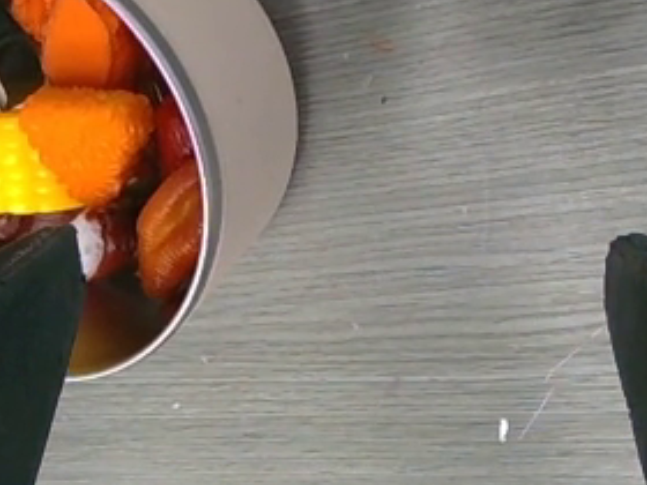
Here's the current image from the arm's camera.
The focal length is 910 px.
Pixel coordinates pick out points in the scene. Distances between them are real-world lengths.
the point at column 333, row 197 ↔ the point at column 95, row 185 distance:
6.7cm
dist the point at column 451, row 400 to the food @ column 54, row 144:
13.7cm
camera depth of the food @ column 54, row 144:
23.4cm
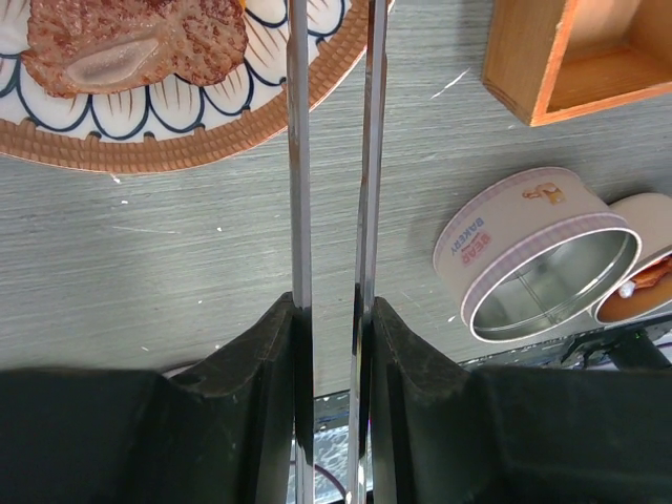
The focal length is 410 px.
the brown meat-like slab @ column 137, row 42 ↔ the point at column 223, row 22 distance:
3.1cm
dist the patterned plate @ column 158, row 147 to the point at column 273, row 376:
13.2cm
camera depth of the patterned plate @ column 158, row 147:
17.3cm
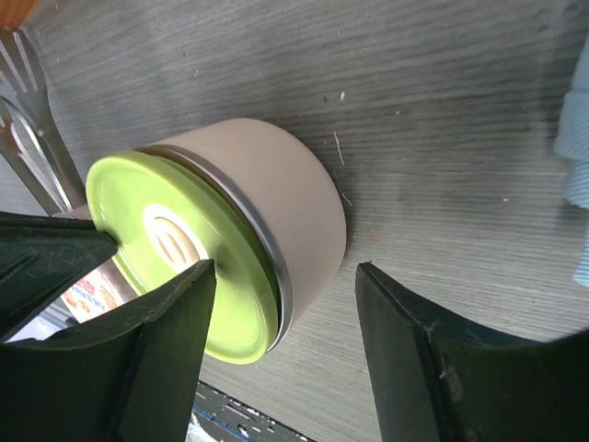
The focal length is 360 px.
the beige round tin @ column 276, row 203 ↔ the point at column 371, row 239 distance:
6.5cm
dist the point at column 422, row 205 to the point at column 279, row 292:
7.6cm
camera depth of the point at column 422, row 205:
16.5cm
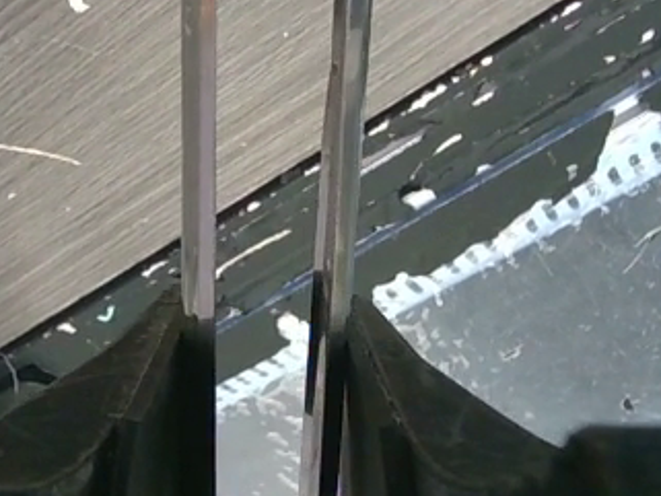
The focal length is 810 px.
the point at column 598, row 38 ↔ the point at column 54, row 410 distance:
28.8cm
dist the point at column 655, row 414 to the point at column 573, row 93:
37.0cm
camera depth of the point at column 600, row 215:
41.0cm
